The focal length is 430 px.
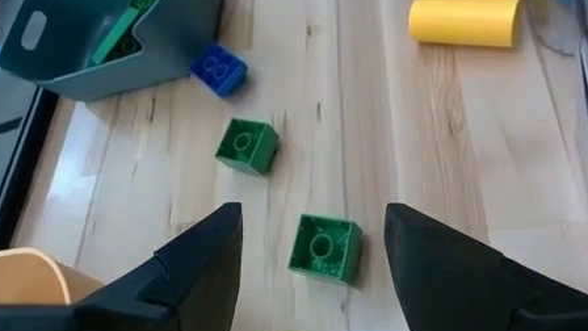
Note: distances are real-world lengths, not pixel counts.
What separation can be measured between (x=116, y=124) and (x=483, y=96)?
31.9 centimetres

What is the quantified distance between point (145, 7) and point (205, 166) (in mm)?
187

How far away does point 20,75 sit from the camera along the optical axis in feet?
1.24

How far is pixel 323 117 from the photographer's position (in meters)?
0.30

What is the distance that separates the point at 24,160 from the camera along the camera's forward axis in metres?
0.42

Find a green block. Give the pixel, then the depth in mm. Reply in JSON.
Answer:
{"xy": [323, 247], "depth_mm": 244}

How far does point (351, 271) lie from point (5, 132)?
8.970 ft

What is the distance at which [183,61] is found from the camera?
1.155 feet

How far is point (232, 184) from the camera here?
30.9 cm

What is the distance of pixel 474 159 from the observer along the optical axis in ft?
0.80

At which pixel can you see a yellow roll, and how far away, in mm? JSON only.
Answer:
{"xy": [465, 17], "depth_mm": 253}

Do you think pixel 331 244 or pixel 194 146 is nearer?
pixel 331 244

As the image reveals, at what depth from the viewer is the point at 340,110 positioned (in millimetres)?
296

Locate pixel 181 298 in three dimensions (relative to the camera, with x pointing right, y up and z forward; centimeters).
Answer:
(-1.6, -1.9, 6.1)

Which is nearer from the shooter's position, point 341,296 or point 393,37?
point 341,296

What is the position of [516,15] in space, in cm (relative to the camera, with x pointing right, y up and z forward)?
(12.7, 8.6, 24.3)

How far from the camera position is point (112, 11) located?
464mm

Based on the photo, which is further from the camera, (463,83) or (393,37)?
(393,37)

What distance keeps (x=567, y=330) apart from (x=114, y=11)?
51.2 cm
